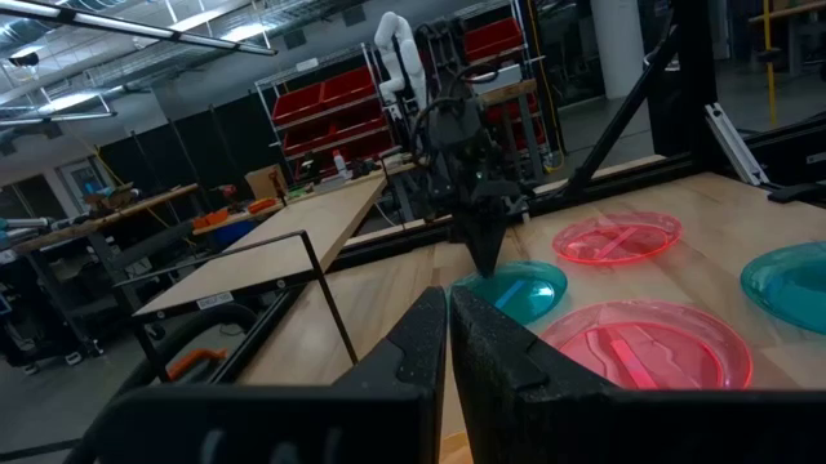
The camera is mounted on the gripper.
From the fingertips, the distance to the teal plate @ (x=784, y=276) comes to 42.1cm.
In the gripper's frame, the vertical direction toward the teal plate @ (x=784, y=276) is down.
